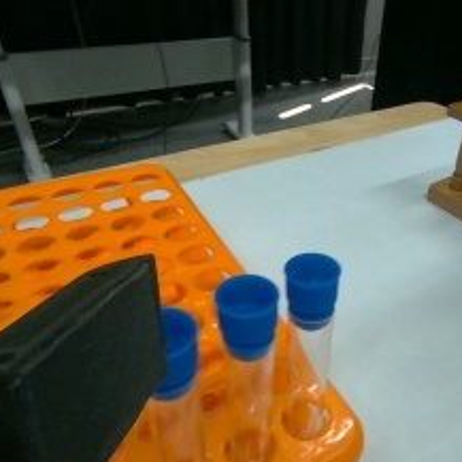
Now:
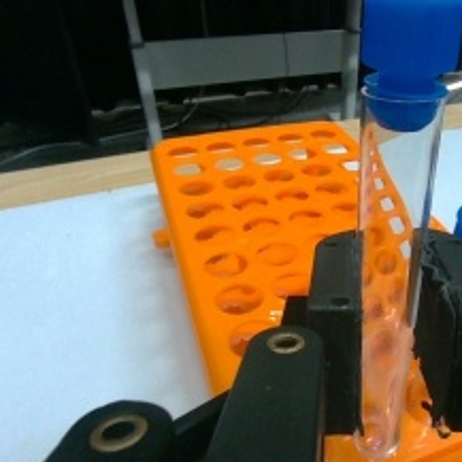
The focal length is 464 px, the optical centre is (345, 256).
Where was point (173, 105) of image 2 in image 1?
[53, 119]
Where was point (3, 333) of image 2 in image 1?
out of view
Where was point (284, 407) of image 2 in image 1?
on the gripper
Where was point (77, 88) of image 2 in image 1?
out of view
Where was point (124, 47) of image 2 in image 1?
out of view
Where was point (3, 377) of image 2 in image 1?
out of view
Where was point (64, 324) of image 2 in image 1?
out of view
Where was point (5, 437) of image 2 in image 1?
out of view
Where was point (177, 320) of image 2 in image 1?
out of view
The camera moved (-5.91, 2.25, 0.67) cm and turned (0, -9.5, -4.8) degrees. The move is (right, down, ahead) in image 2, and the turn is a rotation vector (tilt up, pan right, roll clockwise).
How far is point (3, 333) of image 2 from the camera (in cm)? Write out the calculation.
Match in image 1: out of view, so can't triangulate
Estimated depth ≈ 22.2 cm
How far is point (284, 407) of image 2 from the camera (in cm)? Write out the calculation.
Match in image 1: it moves with the camera, so can't triangulate
Estimated depth ≈ 5.9 cm
